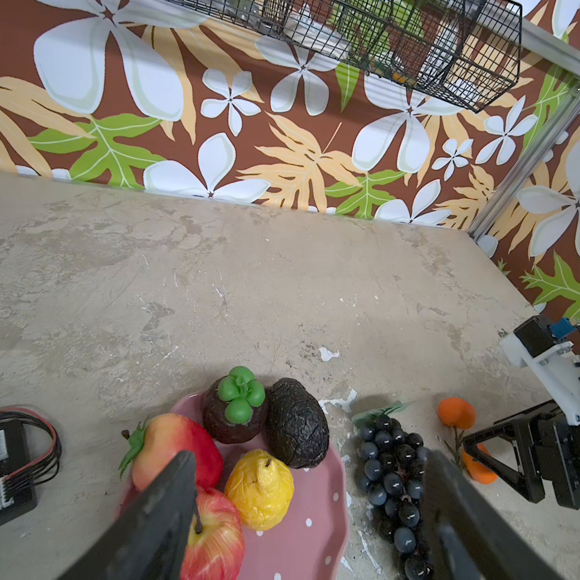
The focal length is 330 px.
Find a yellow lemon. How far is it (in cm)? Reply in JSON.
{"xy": [258, 488], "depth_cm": 25.5}
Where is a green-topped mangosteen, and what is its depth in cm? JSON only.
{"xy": [236, 405], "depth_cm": 28.4}
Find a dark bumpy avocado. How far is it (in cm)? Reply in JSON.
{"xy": [297, 433], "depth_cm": 29.2}
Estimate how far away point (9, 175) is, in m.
0.479
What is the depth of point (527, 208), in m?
0.815
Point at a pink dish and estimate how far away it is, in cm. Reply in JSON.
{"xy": [297, 550], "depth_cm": 27.9}
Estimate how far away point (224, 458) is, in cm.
30.7
